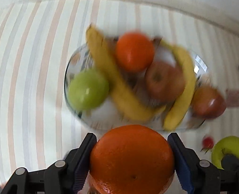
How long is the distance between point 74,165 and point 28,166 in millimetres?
200

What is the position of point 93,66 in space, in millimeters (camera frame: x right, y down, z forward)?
(-45, -52, 239)

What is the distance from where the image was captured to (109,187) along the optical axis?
0.264 feet

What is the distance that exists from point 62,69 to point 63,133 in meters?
0.109

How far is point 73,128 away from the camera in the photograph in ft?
0.743

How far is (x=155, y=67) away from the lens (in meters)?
0.197

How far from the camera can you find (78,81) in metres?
0.179

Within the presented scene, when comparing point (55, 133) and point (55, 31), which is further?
point (55, 31)

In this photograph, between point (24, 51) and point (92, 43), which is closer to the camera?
point (92, 43)

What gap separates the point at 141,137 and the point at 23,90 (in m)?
0.233

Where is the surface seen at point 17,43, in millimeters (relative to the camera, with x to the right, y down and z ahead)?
(-215, -108, 230)

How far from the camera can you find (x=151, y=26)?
28.5cm

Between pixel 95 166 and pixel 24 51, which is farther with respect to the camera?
pixel 24 51

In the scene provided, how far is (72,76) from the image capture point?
21.7cm

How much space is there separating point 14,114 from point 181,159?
26.4 cm

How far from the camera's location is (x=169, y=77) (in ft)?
0.614

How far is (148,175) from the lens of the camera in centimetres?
8.0

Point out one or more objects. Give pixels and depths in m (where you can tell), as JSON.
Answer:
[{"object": "green apple", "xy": [87, 88], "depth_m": 0.176}, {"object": "striped tablecloth", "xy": [1, 83]}, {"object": "plate", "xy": [74, 69], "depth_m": 0.220}, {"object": "dark red fruit", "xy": [209, 102], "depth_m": 0.195}, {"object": "reddish apple", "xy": [164, 81], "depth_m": 0.189}]
